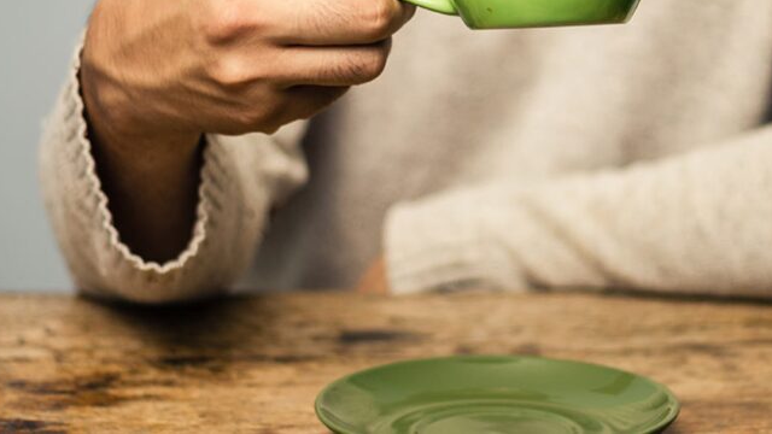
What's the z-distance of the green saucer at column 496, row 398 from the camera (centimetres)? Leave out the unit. 78.3
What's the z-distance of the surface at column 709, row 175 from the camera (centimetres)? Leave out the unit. 103.1
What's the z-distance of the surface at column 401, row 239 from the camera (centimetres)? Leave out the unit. 104.9
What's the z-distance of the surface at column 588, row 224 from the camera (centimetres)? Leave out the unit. 104.0
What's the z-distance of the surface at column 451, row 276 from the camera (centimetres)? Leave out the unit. 104.4
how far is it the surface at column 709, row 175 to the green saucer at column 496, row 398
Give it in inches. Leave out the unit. 11.3
